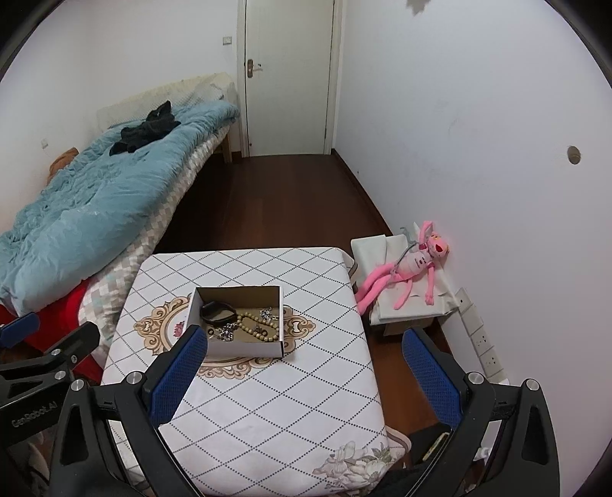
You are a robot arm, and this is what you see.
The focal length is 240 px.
Query: Tell me whether the spot at pixel (408, 302) is closer to the camera than the spot at pixel (326, 178). True or false?
Result: true
Query: Tell me whether the spot at pixel (457, 252) is closer to the camera than the spot at pixel (303, 107). True or false?
Result: true
Query: Tell me whether the spot at pixel (133, 149) is closer to the camera than the spot at pixel (342, 175). True or false?
Result: true
Query: how far away is the spot at pixel (322, 145) from the camera in this shot
Result: Close to 7.5 ft.
Query: How far do you reckon the spot at pixel (303, 107) is from the spot at pixel (133, 149)?
Result: About 5.2 ft apart.
